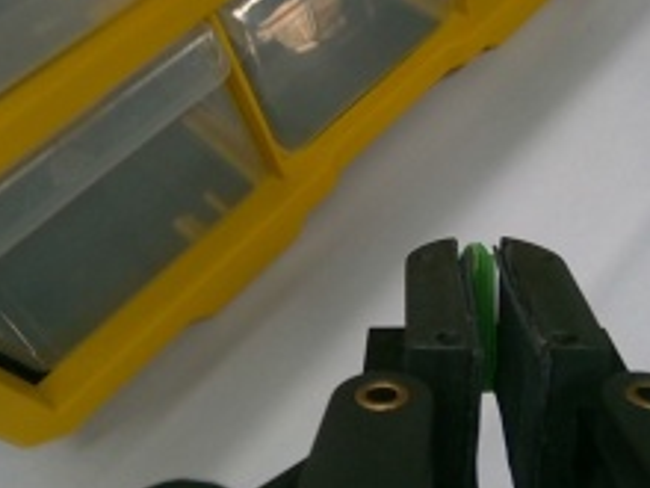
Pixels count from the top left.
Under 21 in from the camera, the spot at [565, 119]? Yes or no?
Yes.

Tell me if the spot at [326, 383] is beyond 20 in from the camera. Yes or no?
No.

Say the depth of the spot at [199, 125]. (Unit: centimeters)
Approx. 23.1 cm.

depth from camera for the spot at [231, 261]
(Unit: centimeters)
Approx. 25.8 cm.

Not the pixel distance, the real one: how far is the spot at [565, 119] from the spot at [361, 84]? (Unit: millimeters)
Approx. 95 mm.

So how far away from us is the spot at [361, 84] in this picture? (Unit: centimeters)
Approx. 28.3 cm.

